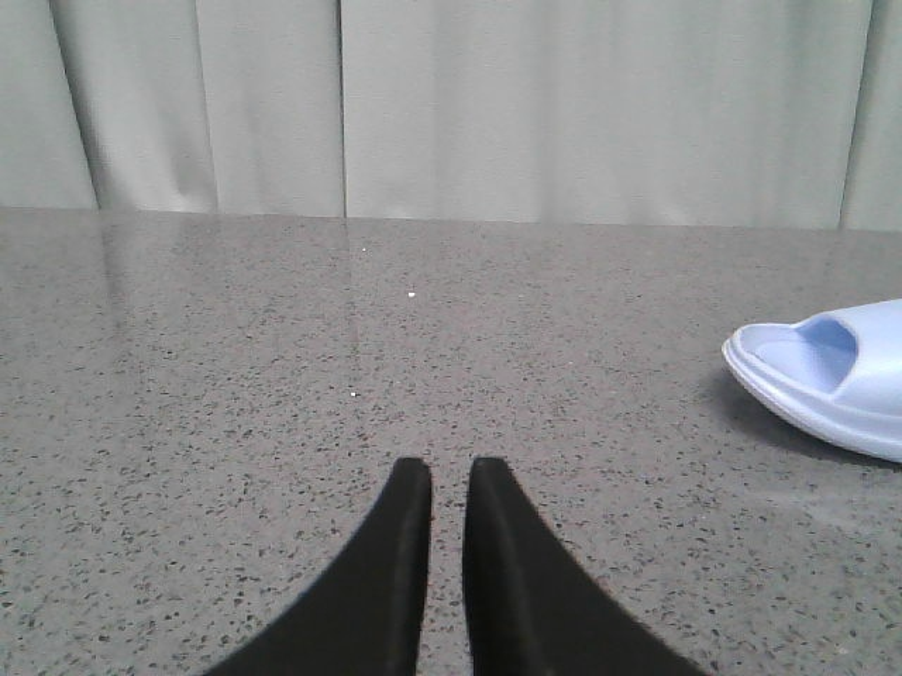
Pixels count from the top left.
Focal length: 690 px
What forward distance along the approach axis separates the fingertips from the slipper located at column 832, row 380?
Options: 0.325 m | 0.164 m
0.164 m
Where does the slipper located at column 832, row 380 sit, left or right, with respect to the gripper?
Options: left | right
right
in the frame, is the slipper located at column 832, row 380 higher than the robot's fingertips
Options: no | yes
yes
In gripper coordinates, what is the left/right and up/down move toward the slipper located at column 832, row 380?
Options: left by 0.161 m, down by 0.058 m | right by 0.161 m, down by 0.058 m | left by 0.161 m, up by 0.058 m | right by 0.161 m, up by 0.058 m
right by 0.161 m, down by 0.058 m
